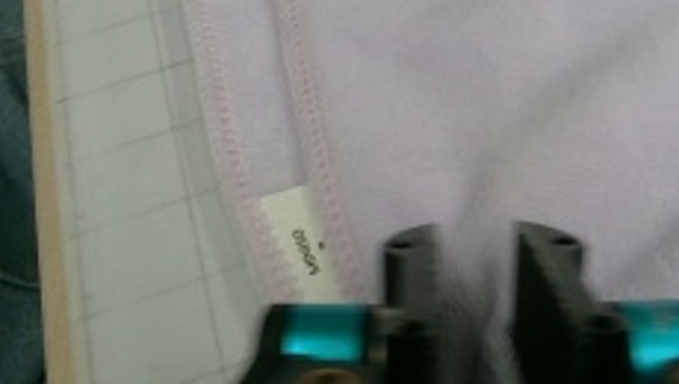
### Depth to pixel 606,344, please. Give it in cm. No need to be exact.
approx. 7 cm

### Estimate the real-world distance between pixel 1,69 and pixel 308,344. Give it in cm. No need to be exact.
approx. 28 cm

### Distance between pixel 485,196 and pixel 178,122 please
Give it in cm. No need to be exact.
approx. 7 cm

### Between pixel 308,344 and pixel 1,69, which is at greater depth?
pixel 1,69

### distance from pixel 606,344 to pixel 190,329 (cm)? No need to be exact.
approx. 8 cm

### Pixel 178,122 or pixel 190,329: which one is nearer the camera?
pixel 190,329

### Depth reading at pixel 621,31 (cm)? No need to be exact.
approx. 16 cm

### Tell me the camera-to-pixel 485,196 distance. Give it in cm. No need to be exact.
approx. 13 cm

